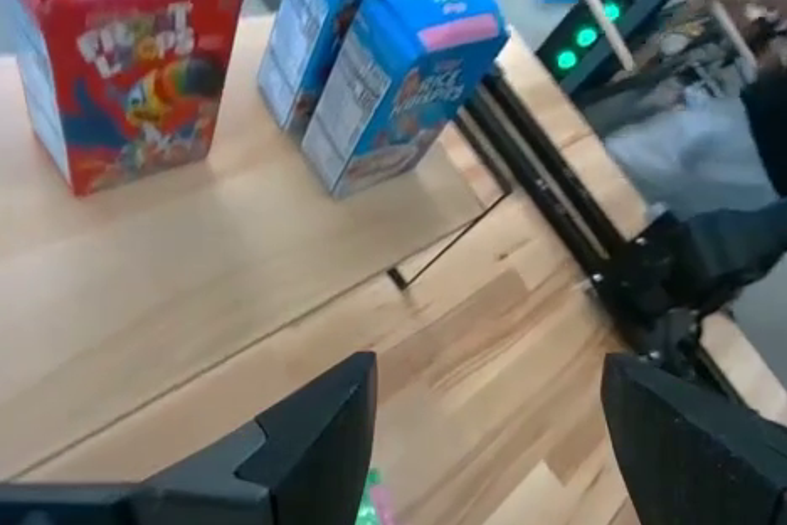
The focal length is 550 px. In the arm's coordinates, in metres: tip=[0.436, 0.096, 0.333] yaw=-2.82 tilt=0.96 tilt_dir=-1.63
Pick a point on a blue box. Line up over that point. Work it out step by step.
Blue box: pixel (288, 88)
Spot straight below the gripper: (280, 503)
Gap right in the image: about -0.038 m
Gap up in the image: about 0.217 m
Image right, in the arm's axes = (cos(yaw), sin(yaw)) = (cos(-2.82), sin(-2.82)) = (-0.949, -0.316)
Image up, in the arm's axes = (-sin(yaw), cos(yaw)) = (0.316, -0.949)
Move = gap right * image right + gap up * image up = -0.038 * (-0.949, -0.316) + 0.217 * (0.316, -0.949) = (0.105, -0.194) m
New position = tip + move = (0.436, 0.096) + (0.105, -0.194) = (0.541, -0.098) m
Distance to move = sqrt(0.105^2 + (-0.194)^2) = 0.221 m
Lined up already (within 0.02 m)? 0.221 >= 0.02, so no
